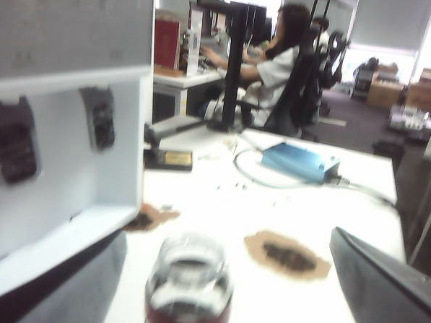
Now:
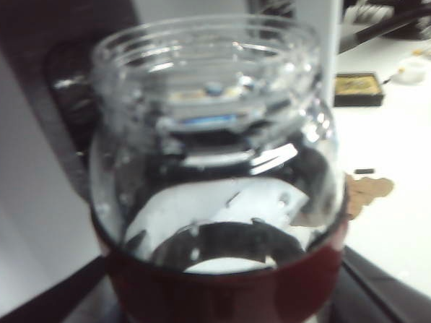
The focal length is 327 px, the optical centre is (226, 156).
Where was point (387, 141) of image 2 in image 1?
[186, 191]
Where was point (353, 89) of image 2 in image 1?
[176, 161]
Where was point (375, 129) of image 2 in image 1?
[182, 185]
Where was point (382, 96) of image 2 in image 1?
[191, 167]
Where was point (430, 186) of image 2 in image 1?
[200, 214]
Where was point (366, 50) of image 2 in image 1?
[195, 137]
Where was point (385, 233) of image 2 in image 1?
[167, 238]
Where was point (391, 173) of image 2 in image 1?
[182, 208]
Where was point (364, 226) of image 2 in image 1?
[157, 235]
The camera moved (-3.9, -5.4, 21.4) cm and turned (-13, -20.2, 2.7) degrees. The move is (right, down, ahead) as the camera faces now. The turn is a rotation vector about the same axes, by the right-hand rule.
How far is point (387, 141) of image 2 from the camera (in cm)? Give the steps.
In image 1: (186, 191)
Lens distortion: small
With the camera's turn undone = (186, 191) rotated by (13, 20.2, -2.7) degrees = (303, 115)
Shift in x = 303 - 387 = -84 px
Pixels from centre = 303 - 226 = 77 px
Depth = (focal length * move right - pixels from centre * move ahead) / shift = (327 * (-3.9) - 77 * 21.4) / (-84) = (-1275.3 - 1647.8) / (-84) = -2923.1 / (-84) = 34.8 cm
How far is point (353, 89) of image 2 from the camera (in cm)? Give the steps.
In image 1: (176, 161)
Lens distortion: small
With the camera's turn undone = (176, 161) rotated by (13, 20.2, -2.7) degrees = (292, 84)
Shift in x = 292 - 353 = -61 px
Pixels from centre = 292 - 226 = 66 px
Depth = (focal length * move right - pixels from centre * move ahead) / shift = (327 * (-3.9) - 66 * 21.4) / (-61) = (-1275.3 - 1412.4) / (-61) = -2687.7 / (-61) = 44.1 cm
